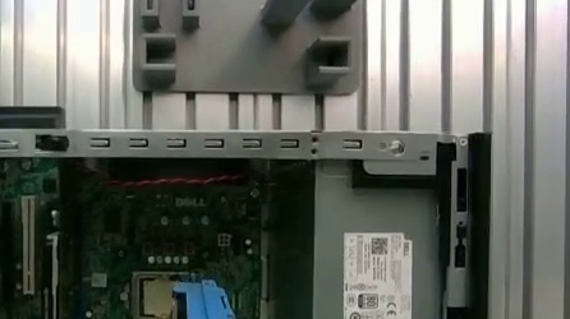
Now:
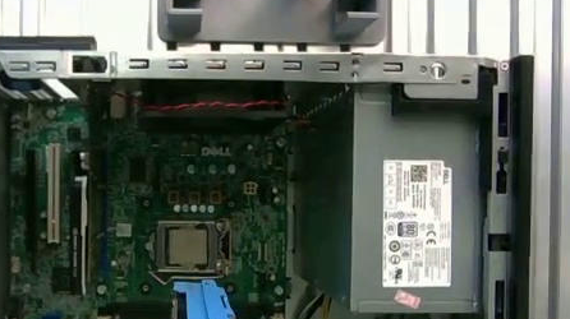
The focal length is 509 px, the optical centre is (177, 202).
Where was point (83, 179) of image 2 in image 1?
[54, 237]
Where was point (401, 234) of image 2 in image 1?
[362, 305]
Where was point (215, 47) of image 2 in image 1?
[190, 99]
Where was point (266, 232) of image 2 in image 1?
[240, 282]
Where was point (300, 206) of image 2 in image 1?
[274, 255]
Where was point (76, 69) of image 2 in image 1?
[38, 147]
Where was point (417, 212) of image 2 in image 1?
[377, 284]
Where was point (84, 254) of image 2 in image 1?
[56, 312]
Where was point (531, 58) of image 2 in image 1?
[488, 134]
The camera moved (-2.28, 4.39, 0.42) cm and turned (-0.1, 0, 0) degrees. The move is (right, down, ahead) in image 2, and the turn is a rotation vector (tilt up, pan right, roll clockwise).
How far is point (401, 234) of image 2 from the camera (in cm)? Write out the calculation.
Same point in image 1: (362, 305)
Lens distortion: small
Corrected for the turn = (362, 305) rotated by (0.1, 0, 0) degrees = (362, 304)
Disparity in y = 304 - 234 = 70 px
Pixels from centre = 304 - 202 = 102 px
Depth = (focal length * move down - pixels from centre * move ahead) / disparity = (509 * 4.39 - 102 * 0.42) / 70 = (2234.51 - 42.84) / 70 = 2191.67 / 70 = 31.3 cm
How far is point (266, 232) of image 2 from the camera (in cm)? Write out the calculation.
Same point in image 1: (240, 282)
Lens distortion: small
Corrected for the turn = (240, 282) rotated by (0.1, 0, 0) degrees = (240, 281)
Disparity in y = 281 - 232 = 49 px
Pixels from centre = 281 - 202 = 79 px
Depth = (focal length * move down - pixels from centre * move ahead) / disparity = (509 * 4.39 - 79 * 0.42) / 49 = (2234.51 - 33.18) / 49 = 2201.33 / 49 = 44.9 cm
